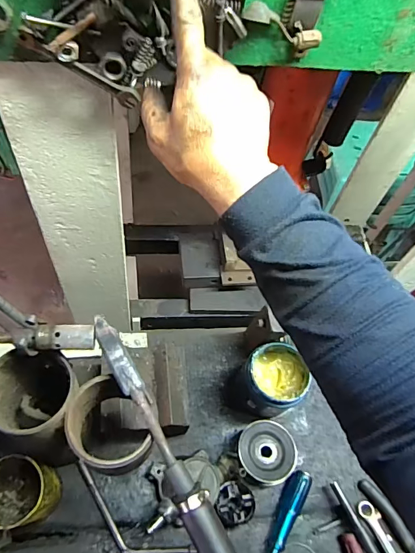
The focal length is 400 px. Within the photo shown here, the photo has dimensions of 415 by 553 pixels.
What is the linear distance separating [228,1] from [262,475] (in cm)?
53.7

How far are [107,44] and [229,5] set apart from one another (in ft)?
0.362

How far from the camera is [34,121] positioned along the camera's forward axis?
44.9 cm

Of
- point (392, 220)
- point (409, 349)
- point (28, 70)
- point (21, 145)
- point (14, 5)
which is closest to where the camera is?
point (409, 349)

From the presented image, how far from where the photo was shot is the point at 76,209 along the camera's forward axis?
22.98 inches

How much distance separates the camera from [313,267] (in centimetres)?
30.0

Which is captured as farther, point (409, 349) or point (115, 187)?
point (115, 187)

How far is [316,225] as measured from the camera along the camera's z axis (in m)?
0.312

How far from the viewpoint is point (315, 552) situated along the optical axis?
21.39 inches

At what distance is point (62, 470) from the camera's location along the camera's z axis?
0.550 m

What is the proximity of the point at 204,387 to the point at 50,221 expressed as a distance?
353 mm

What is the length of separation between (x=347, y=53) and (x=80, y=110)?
0.282m

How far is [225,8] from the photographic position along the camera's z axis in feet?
1.135

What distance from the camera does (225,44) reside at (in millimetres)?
377

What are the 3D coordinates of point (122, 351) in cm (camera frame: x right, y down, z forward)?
(-8.4, 7.5, 39.0)

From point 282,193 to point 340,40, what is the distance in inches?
7.63

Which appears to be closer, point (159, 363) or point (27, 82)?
point (27, 82)

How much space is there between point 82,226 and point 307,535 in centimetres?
55.1

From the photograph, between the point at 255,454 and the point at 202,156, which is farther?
the point at 255,454

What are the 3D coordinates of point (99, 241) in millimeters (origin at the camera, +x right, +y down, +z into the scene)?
(-177, -57, 647)

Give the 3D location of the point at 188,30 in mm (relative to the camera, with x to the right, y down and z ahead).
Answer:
(-14, -178, 297)

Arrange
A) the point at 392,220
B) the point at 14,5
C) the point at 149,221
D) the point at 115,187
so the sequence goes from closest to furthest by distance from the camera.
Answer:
the point at 14,5, the point at 115,187, the point at 149,221, the point at 392,220

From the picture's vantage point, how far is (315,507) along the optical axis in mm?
573
